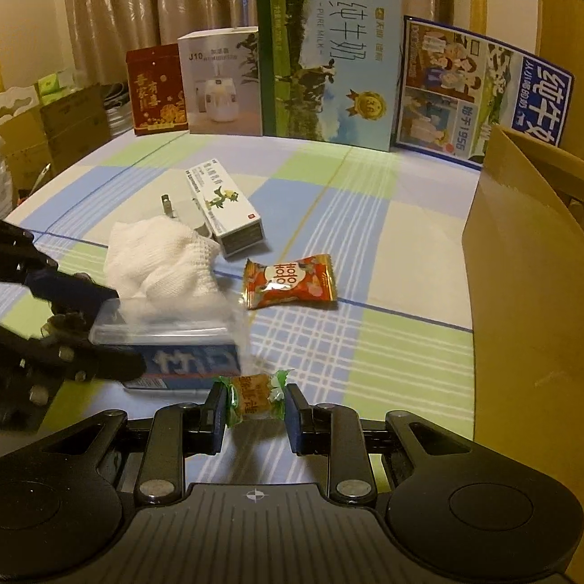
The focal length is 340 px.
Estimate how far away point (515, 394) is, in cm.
12.1
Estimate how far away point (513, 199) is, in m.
0.155
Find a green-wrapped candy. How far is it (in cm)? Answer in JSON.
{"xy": [253, 397], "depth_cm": 14.1}
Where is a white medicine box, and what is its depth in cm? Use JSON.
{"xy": [226, 208], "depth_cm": 27.4}
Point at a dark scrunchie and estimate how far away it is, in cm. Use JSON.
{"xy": [69, 321], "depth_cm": 19.1}
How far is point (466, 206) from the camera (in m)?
0.334
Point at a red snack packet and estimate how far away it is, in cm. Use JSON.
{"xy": [289, 280], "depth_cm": 23.9}
